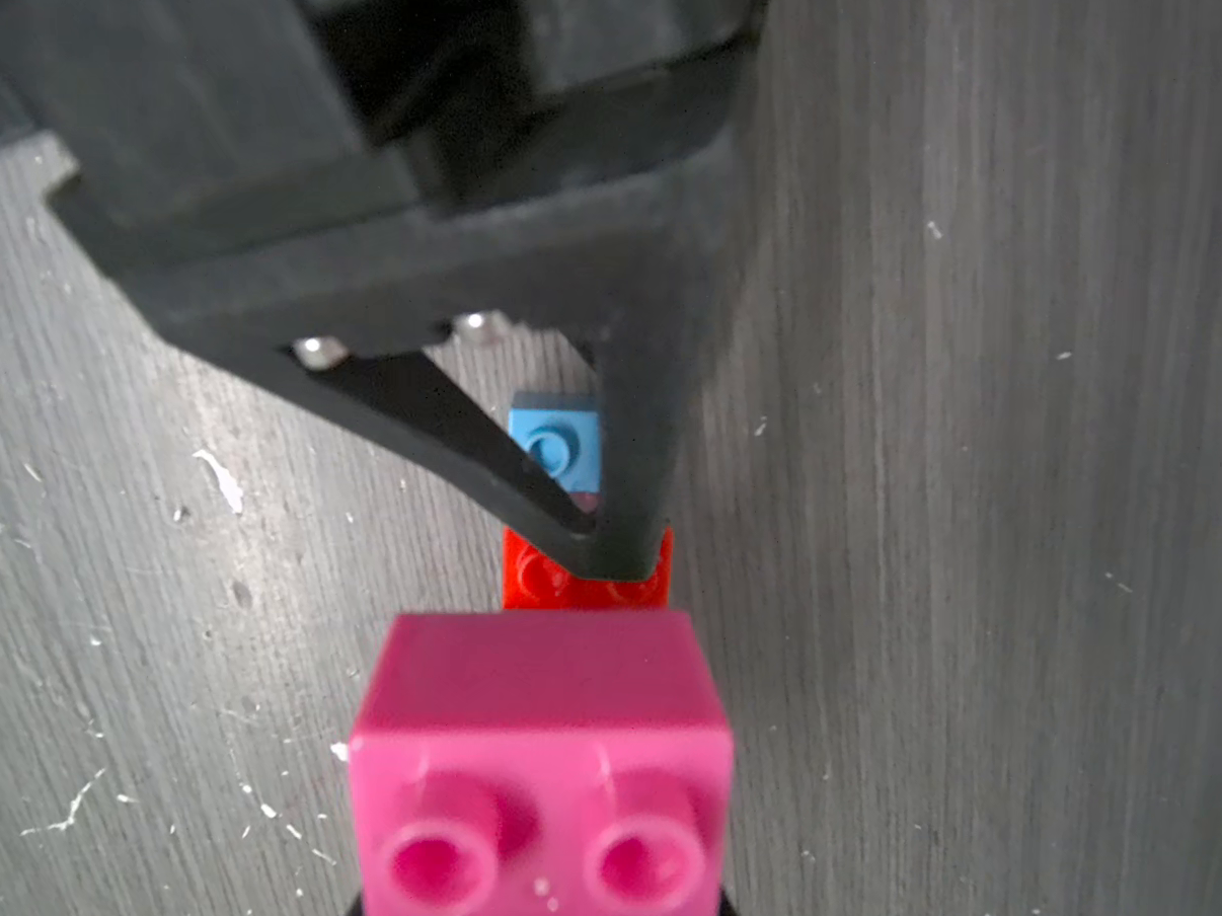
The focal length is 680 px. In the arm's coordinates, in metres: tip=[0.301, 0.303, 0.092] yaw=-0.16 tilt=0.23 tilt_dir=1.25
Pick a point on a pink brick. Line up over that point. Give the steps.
Pink brick: pixel (538, 731)
Going straight down, the gripper lands at: (562, 619)
Gap right in the image ≈ -0.004 m
Gap up in the image ≈ 0.040 m (measured in the arm's xy plane; from this camera angle, the point appears below the landing spot)
Image right, in the arm's axes = (cos(yaw), sin(yaw)) = (cos(-0.16), sin(-0.16)) = (0.987, -0.159)
Image up, in the arm's axes = (-sin(yaw), cos(yaw)) = (0.159, 0.987)
Move = gap right * image right + gap up * image up = -0.004 * (0.987, -0.159) + 0.040 * (0.159, 0.987) = (0.002, 0.040) m
Target = tip + move = (0.301, 0.303) + (0.002, 0.040) = (0.303, 0.343) m
Length of the move = sqrt(0.002^2 + 0.040^2) = 0.040 m
Lined up before the move (within 0.02 m)? 0.040 >= 0.02, so no
